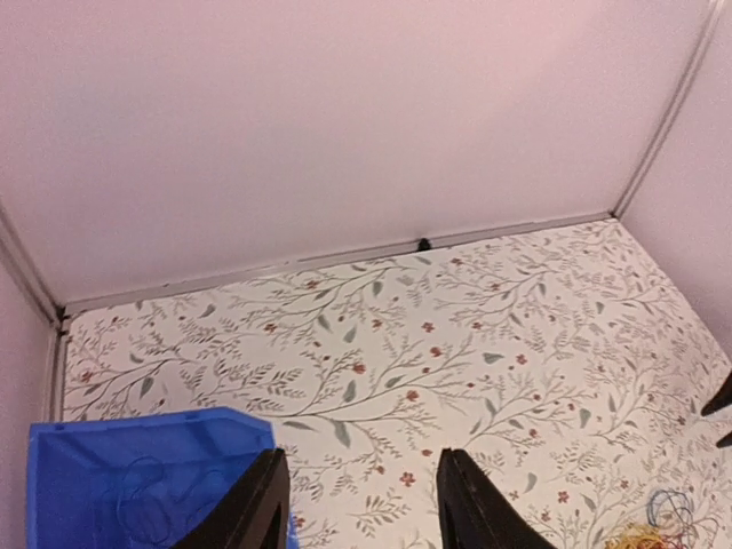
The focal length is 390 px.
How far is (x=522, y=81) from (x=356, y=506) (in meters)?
0.584

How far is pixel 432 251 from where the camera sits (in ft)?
2.085

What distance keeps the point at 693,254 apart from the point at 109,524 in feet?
3.640

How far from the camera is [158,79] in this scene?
33.2 cm

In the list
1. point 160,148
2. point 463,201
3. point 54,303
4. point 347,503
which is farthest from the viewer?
point 463,201

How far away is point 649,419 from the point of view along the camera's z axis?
44.8 cm

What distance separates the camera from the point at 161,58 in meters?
0.318

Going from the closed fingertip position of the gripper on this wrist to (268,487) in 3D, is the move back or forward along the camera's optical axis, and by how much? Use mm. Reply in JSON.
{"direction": "back", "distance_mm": 20}

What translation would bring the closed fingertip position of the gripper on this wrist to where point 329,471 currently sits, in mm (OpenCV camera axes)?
(-35, 167, 288)

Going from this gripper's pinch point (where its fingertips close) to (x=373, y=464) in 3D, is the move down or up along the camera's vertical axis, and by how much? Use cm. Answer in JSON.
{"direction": "down", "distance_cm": 16.3}

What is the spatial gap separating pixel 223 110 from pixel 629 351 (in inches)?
27.01

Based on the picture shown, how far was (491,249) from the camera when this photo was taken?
0.656 m

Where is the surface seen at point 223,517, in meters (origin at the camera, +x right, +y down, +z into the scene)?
(-0.026, 0.047, 0.060)

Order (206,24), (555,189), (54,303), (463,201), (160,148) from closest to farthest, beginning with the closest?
(206,24)
(160,148)
(54,303)
(463,201)
(555,189)

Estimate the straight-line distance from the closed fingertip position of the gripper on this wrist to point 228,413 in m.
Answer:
0.256

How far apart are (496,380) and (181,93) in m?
0.513

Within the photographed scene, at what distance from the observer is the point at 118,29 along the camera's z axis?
276mm

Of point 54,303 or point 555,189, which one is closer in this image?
point 54,303

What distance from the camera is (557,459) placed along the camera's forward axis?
1.336ft

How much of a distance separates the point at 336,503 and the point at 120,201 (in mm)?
430

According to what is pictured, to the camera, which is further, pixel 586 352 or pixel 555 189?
pixel 555 189

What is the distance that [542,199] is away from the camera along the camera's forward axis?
2.327ft

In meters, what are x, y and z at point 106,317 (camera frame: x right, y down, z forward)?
(-0.362, 0.068, 0.469)

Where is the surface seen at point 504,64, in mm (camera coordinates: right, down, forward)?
(193, -277, 456)

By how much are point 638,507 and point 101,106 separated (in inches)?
31.64

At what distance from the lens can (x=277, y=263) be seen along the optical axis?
0.584 meters
